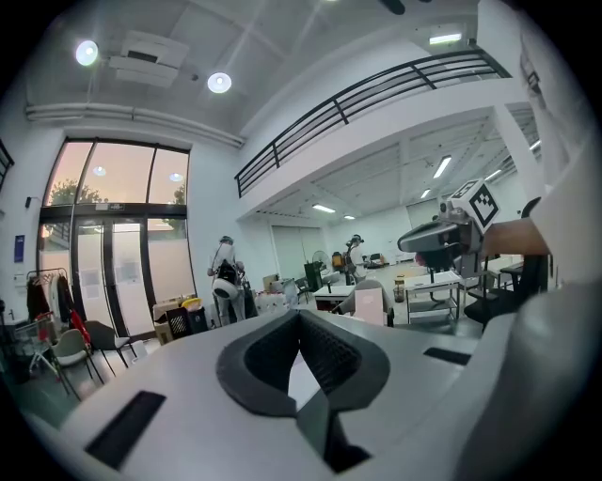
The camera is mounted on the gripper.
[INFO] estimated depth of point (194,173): 2.96 meters
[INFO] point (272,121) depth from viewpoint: 3.06 meters
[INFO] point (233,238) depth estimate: 3.52 meters
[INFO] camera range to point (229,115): 3.27 meters
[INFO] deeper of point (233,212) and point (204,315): point (233,212)
